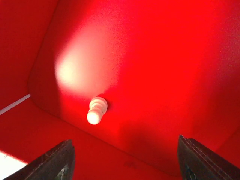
[request] right shift needed to reach the red tray at pixel (x=176, y=60)?
[reply] yes
[request] Tool tip moves 8 cm along its heading. Still short of the red tray at pixel (x=176, y=60) afterwards?
[reply] no
